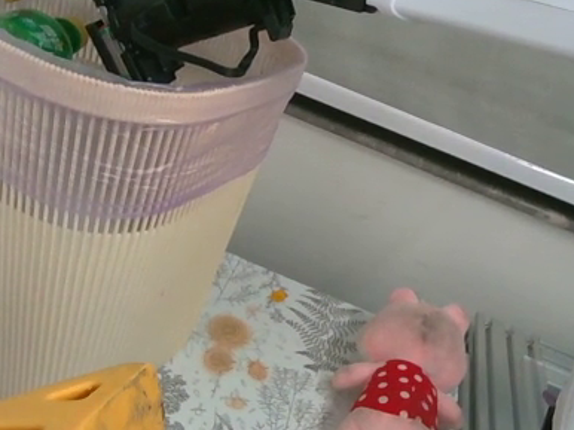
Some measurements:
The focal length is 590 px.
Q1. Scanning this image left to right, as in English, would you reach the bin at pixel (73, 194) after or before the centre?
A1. before

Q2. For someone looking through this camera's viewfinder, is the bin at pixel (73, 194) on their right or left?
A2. left

